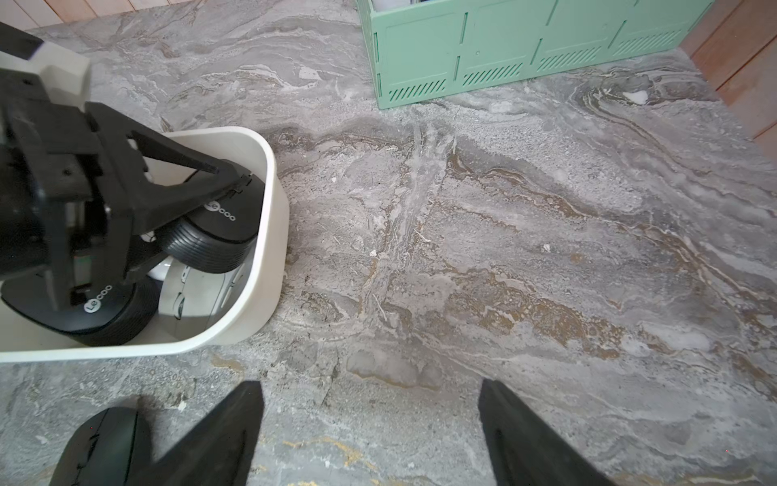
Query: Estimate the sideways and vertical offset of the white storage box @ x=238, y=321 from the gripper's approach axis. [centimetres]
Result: 8.6 centimetres to the left and 3.2 centimetres down
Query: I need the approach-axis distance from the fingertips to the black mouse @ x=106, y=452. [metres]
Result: 0.038 metres
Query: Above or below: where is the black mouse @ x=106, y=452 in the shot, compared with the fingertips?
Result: below
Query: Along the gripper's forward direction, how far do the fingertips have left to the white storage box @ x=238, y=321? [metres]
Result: 0.069 metres
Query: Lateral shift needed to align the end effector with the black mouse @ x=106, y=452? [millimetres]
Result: 178 millimetres to the left
